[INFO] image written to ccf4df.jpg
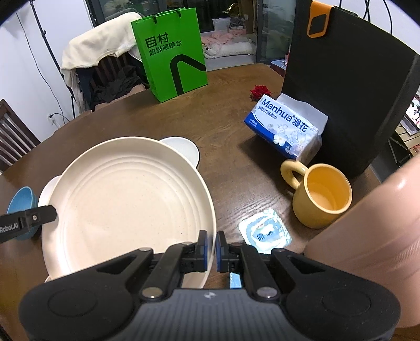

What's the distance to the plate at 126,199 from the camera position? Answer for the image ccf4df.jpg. Approximately 7.1 inches.
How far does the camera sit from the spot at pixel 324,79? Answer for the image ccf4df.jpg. Approximately 10.6 inches.
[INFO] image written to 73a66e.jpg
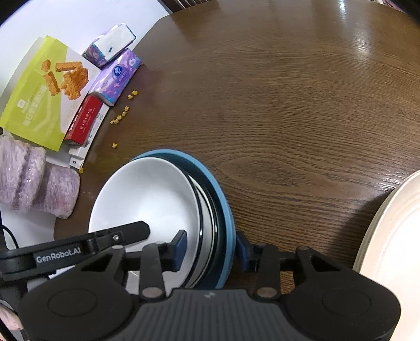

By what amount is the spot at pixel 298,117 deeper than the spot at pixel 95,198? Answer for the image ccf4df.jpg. Approximately 5.1 inches.
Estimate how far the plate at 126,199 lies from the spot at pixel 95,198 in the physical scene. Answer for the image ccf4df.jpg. Approximately 1.5 inches.
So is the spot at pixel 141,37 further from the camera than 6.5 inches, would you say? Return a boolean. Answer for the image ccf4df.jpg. True
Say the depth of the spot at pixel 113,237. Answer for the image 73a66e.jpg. Approximately 5.2 inches.
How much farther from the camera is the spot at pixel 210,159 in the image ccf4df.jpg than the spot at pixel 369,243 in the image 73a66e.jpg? 12.5 inches.
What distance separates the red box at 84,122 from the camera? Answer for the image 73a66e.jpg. Approximately 12.8 inches.
